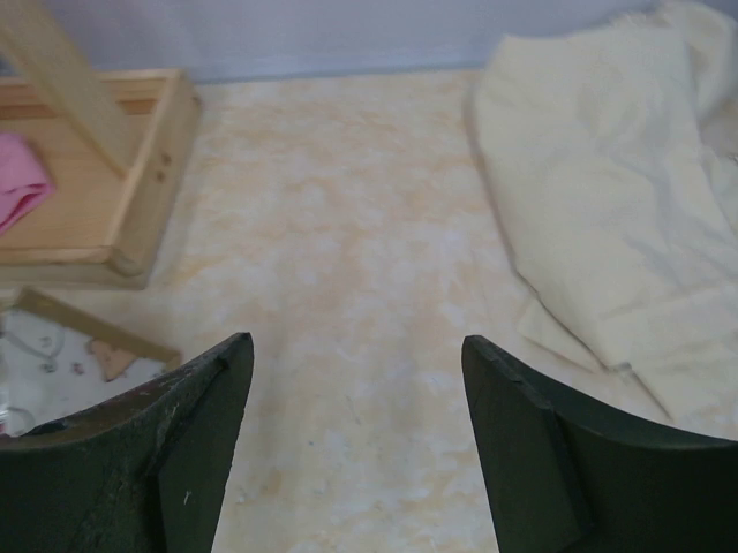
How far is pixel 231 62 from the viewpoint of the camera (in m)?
0.545

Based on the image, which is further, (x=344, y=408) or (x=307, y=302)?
(x=307, y=302)

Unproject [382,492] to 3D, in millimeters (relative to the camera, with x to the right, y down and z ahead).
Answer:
(9, 148, 314)

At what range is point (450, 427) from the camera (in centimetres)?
32.9

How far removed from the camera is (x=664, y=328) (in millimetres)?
307

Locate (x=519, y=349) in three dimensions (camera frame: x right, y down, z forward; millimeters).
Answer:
(116, 54, 349)

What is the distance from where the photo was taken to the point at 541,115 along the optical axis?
394 millimetres

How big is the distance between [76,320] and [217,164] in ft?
0.825

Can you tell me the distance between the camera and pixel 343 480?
0.321 meters

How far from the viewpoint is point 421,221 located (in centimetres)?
41.1

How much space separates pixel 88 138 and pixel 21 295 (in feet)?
0.637

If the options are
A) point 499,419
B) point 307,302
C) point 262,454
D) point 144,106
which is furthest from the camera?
point 144,106

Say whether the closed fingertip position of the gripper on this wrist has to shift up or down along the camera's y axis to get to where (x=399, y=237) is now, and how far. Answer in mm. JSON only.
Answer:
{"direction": "up", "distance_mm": 58}

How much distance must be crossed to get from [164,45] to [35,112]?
168mm

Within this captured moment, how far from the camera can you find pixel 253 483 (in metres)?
0.326

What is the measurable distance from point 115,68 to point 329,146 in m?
0.324

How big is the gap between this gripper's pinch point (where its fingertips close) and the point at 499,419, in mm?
56

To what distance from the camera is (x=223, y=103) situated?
514mm

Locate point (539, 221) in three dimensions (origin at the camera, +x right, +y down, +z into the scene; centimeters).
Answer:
(13.4, -4.6, 35.5)

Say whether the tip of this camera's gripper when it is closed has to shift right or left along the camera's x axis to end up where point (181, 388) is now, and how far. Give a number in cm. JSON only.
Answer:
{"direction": "left", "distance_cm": 3.7}

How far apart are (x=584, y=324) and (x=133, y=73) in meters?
0.502

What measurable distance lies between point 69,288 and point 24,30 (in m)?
0.216

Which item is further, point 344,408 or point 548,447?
point 344,408

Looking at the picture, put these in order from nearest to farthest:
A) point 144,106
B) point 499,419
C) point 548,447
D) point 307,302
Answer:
point 548,447 < point 499,419 < point 307,302 < point 144,106

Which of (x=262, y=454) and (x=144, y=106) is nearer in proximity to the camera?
(x=262, y=454)

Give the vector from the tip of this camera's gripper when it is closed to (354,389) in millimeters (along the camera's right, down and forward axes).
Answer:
(-7, 65, 200)

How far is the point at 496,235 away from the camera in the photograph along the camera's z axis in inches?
15.59
